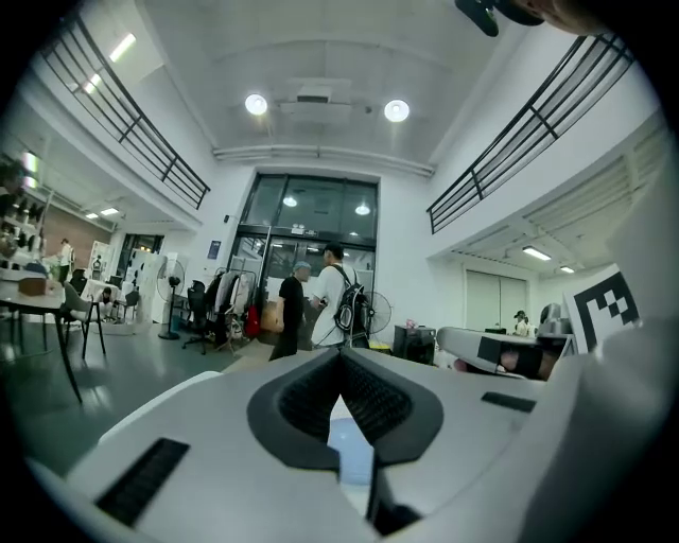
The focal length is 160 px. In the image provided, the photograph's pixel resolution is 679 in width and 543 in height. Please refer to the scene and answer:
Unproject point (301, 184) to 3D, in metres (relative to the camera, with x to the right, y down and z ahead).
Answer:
(-1.108, -2.581, 4.527)

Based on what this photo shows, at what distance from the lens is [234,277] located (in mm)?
3270

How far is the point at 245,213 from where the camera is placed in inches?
166.38

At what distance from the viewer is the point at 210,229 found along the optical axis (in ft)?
12.12

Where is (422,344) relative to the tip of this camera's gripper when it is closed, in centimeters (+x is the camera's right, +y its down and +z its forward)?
(152.8, 132.7, 246.8)

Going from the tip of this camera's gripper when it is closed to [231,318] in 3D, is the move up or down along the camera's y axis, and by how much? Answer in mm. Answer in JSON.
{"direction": "down", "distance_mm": 914}

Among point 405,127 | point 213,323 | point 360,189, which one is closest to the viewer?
point 213,323

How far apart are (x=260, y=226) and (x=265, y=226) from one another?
0.16 metres

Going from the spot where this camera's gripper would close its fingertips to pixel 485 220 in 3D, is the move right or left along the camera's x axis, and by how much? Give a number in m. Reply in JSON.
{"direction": "right", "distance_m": 2.349}

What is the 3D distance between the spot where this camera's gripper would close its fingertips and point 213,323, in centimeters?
373.1

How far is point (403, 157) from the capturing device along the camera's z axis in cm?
392.5

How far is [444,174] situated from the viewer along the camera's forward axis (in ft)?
11.36

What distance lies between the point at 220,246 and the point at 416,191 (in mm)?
5667

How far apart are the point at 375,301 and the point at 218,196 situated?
5.26 meters

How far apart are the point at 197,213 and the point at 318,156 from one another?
374.6 centimetres

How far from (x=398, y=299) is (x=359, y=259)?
4.580 ft

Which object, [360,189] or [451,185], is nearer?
[451,185]

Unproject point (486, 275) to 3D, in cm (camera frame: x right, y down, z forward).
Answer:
(455.5, 20.9, 392.7)

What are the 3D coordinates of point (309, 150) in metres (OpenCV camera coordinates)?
(-0.802, -3.290, 3.848)

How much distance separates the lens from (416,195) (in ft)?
13.79

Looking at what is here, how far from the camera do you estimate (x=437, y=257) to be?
143.10 inches

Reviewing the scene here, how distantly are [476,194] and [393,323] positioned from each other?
3184mm

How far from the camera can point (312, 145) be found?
3.75 m

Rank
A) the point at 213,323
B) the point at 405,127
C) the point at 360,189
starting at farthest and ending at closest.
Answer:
the point at 360,189
the point at 405,127
the point at 213,323

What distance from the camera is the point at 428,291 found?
3656mm

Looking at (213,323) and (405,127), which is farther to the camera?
(405,127)
